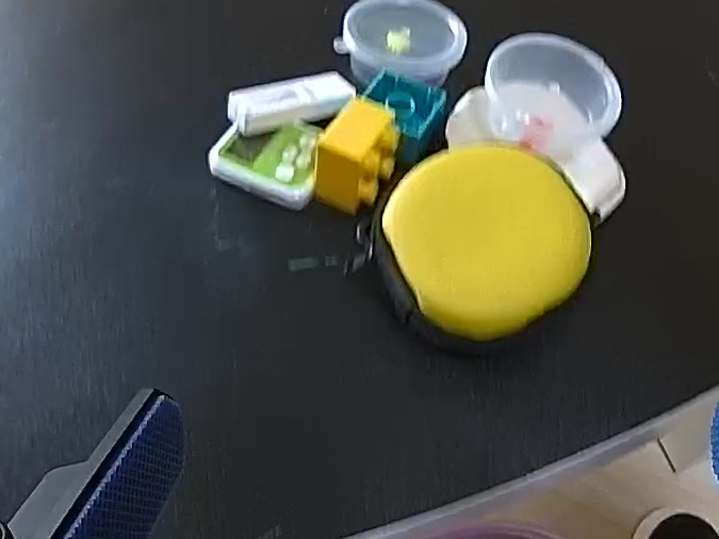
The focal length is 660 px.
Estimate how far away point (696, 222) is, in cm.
29.6
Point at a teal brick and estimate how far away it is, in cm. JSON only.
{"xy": [408, 111], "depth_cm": 27.4}
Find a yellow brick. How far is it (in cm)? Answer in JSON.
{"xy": [355, 153], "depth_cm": 24.1}
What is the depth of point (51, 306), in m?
0.209
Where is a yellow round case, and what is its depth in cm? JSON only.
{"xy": [485, 239], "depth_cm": 22.2}
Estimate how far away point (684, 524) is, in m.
0.611
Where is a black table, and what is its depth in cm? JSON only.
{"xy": [16, 244], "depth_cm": 22.1}
